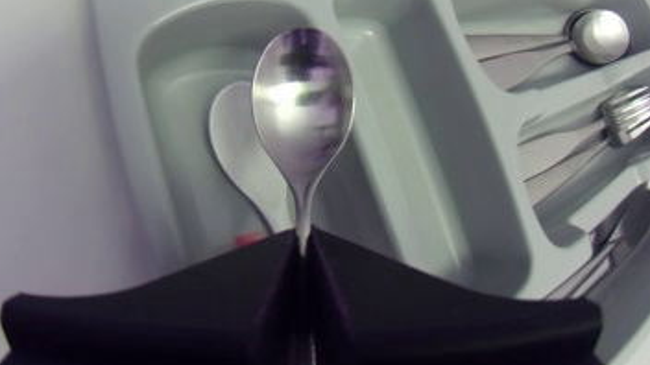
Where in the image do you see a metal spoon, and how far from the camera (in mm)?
(301,94), 99 mm

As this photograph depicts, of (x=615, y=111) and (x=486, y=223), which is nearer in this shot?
(x=486, y=223)

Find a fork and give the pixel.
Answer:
(630, 109)

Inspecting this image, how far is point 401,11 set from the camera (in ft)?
0.504

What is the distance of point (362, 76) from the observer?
0.165 meters

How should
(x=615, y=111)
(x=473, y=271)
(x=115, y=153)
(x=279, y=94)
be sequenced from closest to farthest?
1. (x=279, y=94)
2. (x=115, y=153)
3. (x=473, y=271)
4. (x=615, y=111)

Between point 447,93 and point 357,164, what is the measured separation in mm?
51

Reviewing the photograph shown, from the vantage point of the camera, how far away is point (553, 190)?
0.680 ft

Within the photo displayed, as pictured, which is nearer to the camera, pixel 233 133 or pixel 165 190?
pixel 165 190

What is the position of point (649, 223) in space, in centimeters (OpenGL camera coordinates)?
(24.2, -4.0, -24.6)

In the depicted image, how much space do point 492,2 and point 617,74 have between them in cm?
10.6

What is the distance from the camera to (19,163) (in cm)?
12.0

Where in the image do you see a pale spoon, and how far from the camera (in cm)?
[235, 150], 14.9 cm

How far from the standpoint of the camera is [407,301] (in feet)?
0.188

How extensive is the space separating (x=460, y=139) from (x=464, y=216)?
31 mm

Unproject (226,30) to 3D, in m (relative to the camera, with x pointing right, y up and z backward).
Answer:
(-0.033, 0.051, -0.132)

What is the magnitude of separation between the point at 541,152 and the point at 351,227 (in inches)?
5.18

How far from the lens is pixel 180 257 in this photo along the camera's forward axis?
0.355ft

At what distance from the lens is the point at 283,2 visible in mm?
126

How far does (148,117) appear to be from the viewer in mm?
112
